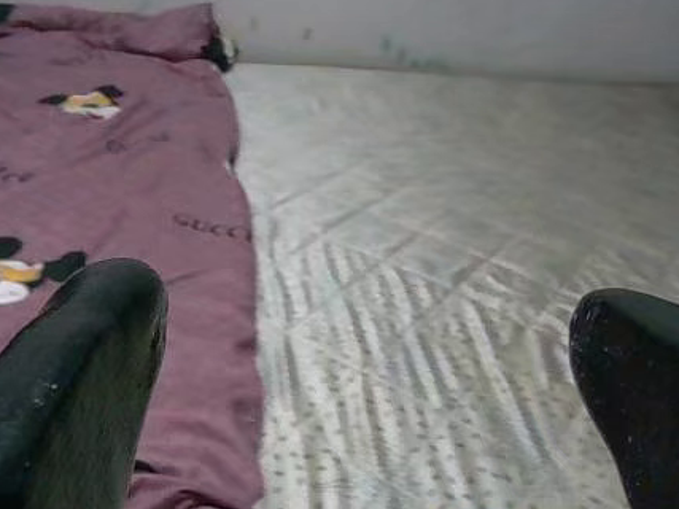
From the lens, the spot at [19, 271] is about 65.8 centimeters away.
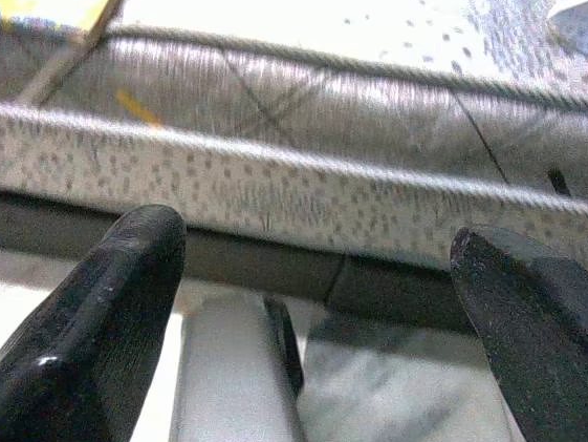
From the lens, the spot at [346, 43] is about 25.1 centimeters away.
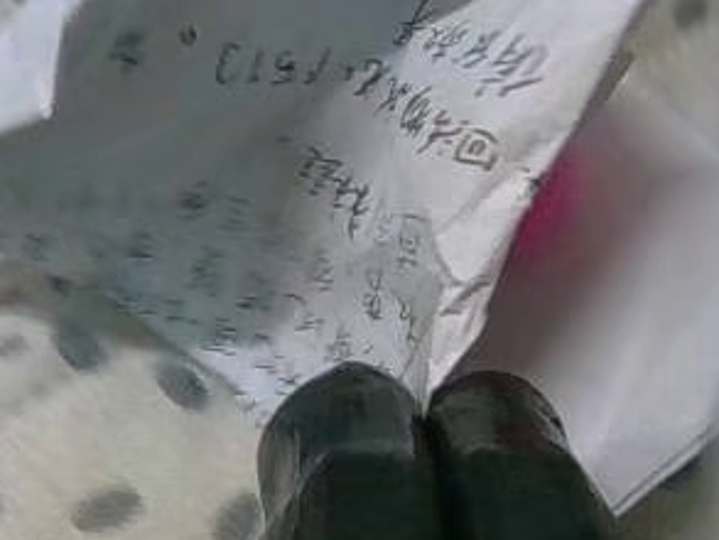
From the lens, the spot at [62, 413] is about 12.0 centimeters away.
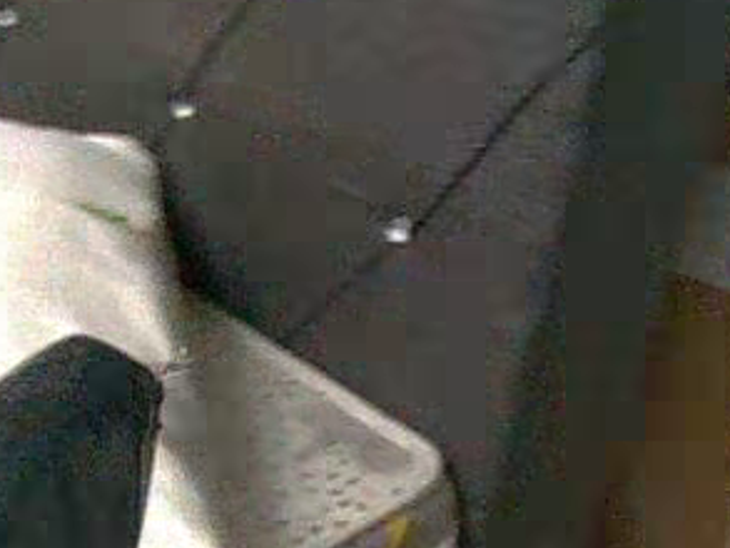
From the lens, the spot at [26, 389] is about 8.3 centimeters away.
